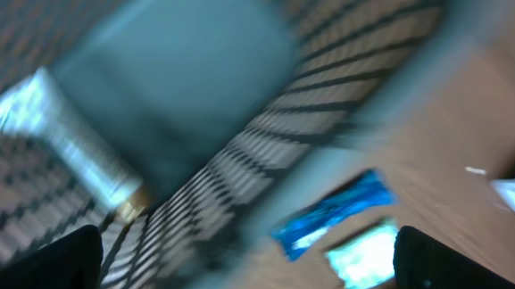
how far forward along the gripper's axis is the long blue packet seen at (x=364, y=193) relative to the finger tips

approximately 11.8 inches

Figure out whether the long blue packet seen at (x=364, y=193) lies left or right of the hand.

right

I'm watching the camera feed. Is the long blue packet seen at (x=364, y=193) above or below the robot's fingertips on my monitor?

above

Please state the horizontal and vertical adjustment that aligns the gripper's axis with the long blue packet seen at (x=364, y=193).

right by 7.4 inches, then down by 7.9 inches

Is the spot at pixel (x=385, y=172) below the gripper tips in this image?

no

